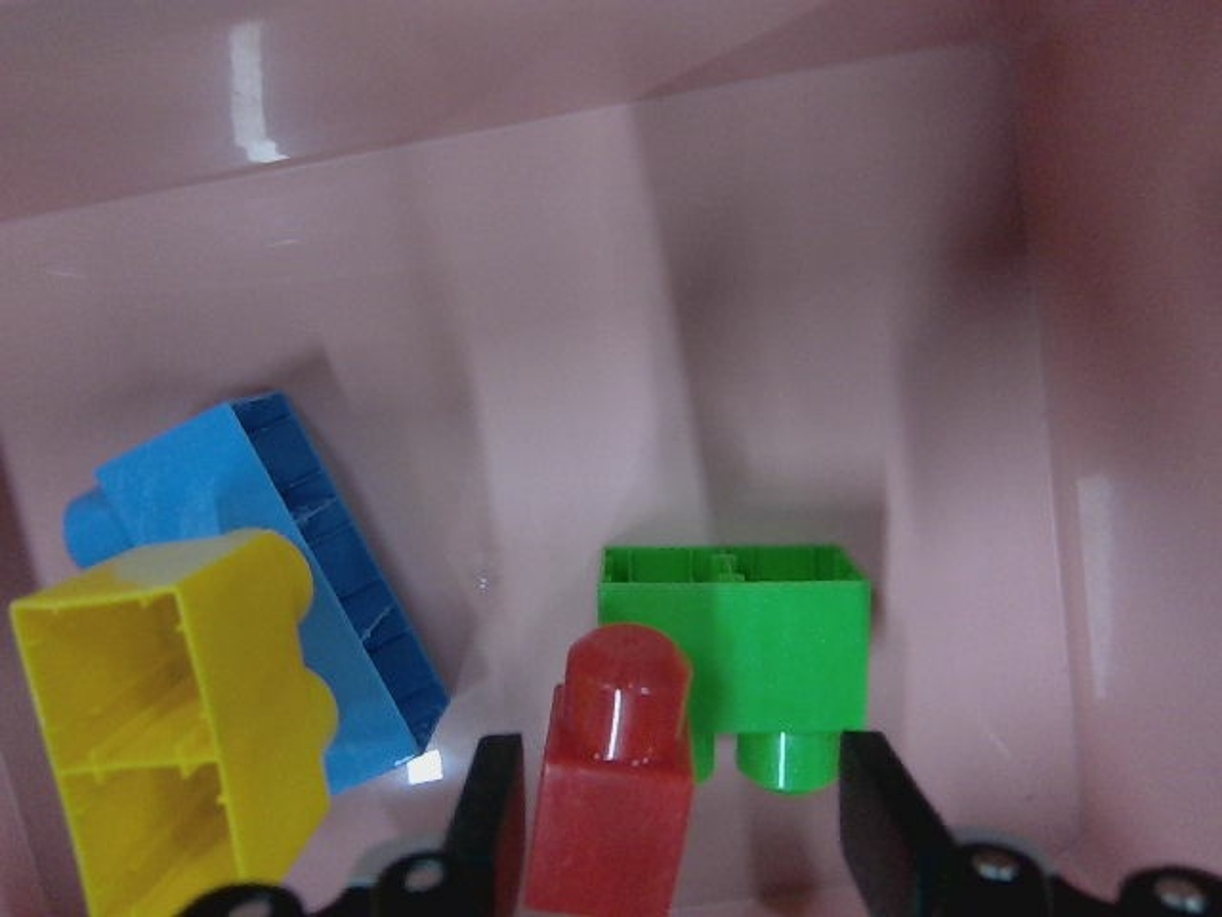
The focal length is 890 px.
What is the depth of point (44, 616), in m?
0.170
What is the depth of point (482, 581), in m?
0.256
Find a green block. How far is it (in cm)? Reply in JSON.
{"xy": [770, 621], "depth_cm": 22.0}
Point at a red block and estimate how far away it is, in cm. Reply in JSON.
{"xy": [613, 807], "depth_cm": 18.1}
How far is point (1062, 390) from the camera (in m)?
0.236
